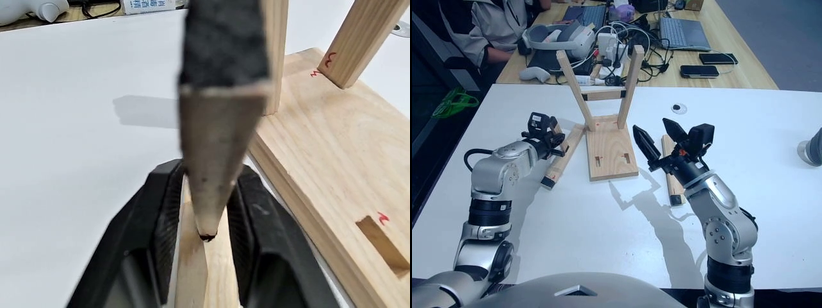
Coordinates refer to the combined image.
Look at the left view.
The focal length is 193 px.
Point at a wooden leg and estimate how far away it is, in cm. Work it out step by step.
Location: (220, 129)
Edges: (179, 119), (259, 119)
Apparent size = 259 − 179 = 80 px
True size ≈ 1.5 cm
Distance from the camera = focal length × true size / apparent size = 193 × 1.5 / 80 = 3.6 cm
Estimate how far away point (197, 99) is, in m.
0.03
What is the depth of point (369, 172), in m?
0.15
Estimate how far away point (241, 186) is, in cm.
7.0
